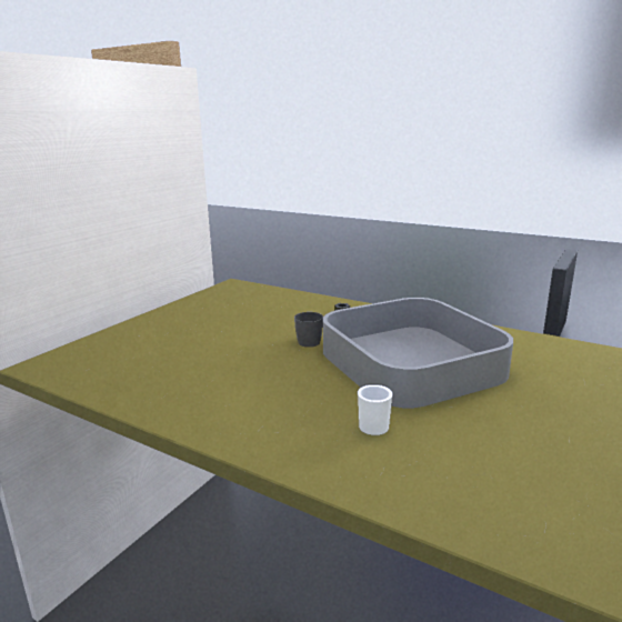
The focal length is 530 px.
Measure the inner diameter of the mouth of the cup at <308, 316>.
0.055 m
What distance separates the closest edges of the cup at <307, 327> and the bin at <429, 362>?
0.010 m
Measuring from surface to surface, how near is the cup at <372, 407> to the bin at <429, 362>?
0.043 m
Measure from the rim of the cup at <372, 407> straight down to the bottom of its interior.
0.049 m
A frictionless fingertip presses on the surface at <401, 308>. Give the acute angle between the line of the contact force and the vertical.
90°
